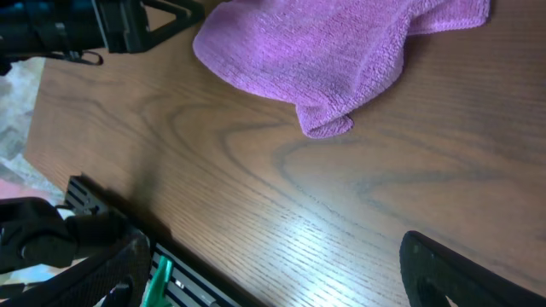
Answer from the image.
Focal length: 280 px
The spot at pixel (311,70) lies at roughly 28.6 centimetres from the camera.
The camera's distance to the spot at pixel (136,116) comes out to 47.8 centimetres.
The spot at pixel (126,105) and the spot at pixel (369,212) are 45.0 centimetres apart.
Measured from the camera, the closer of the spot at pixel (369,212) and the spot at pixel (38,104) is the spot at pixel (369,212).
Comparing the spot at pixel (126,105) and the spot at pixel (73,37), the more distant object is the spot at pixel (126,105).
